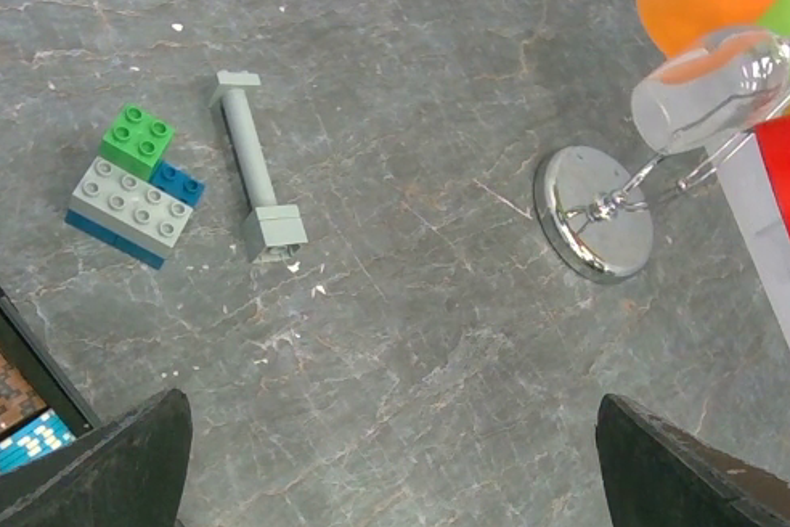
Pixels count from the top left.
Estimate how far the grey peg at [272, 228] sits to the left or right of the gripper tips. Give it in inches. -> About 3.4 inches left.
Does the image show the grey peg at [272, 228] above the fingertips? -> Yes.
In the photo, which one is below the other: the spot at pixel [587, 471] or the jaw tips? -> In the photo, the spot at pixel [587, 471] is below the jaw tips.
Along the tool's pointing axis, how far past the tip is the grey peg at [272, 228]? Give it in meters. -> 0.268 meters from the fingertips.
